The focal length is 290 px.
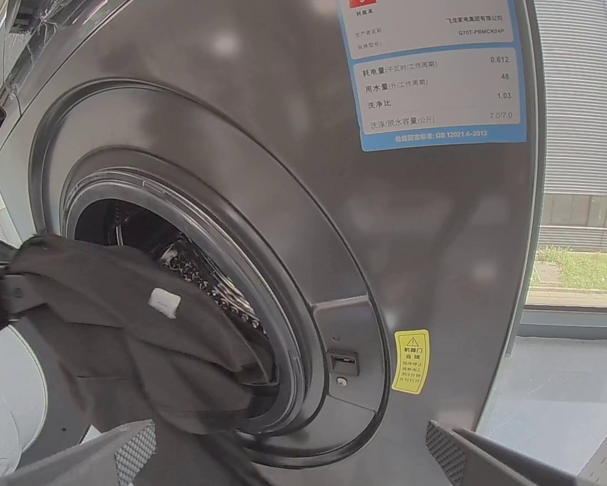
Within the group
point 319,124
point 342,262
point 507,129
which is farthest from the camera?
point 342,262

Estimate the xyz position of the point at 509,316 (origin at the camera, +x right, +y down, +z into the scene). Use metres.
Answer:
(0.103, 0.034, 0.127)

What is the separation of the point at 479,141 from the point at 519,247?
1.94 inches

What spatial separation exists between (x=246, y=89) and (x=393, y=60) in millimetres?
66

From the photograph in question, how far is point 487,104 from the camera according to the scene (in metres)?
0.096

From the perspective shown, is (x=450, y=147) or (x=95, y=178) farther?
(x=95, y=178)

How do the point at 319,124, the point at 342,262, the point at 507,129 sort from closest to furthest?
the point at 507,129, the point at 319,124, the point at 342,262

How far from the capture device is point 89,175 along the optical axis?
0.213 m

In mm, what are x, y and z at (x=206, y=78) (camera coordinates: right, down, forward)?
(-47, -83, 133)

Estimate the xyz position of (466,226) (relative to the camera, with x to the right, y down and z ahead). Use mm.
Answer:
(70, -8, 119)

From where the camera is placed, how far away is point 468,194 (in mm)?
113

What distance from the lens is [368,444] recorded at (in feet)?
0.709

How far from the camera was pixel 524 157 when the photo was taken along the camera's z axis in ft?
0.323

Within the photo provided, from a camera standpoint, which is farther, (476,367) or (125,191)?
(125,191)

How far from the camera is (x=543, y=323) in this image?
2.226ft

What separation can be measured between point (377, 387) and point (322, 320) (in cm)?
6.3

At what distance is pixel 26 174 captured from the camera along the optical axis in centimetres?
25.1

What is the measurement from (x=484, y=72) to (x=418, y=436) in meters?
0.232

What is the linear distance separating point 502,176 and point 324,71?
0.271 ft

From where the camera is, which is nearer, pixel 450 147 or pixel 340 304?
pixel 450 147

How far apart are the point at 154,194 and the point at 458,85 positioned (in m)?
0.183

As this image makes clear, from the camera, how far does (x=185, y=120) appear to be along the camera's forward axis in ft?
0.502

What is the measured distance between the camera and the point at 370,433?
0.209m
